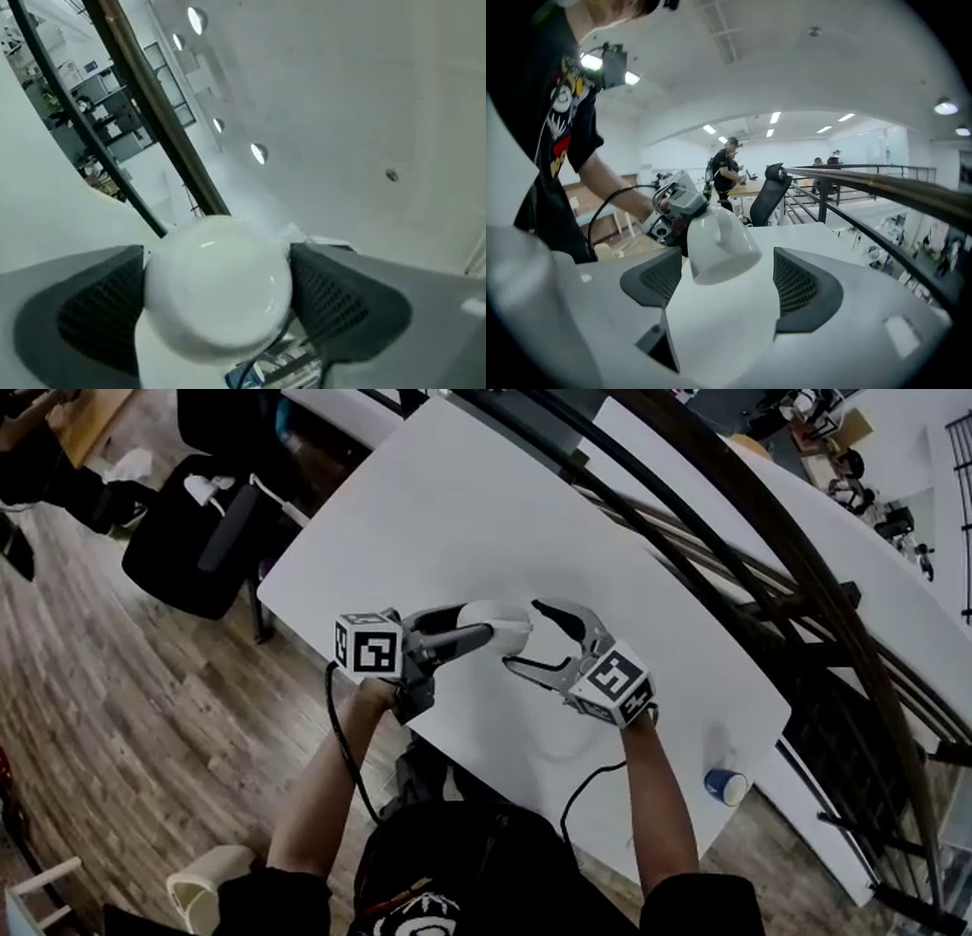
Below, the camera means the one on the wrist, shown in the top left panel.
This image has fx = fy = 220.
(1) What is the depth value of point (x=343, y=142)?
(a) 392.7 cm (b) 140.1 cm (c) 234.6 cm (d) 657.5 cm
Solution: (a) 392.7 cm
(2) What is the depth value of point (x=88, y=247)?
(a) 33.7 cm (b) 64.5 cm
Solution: (a) 33.7 cm
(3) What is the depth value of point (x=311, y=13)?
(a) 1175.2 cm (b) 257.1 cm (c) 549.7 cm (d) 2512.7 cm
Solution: (b) 257.1 cm
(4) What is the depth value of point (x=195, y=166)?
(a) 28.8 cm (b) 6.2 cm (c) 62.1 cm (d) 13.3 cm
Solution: (c) 62.1 cm
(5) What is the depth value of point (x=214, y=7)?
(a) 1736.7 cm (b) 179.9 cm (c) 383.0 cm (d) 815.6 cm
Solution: (c) 383.0 cm
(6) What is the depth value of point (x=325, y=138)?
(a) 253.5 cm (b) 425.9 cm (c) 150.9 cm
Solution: (b) 425.9 cm
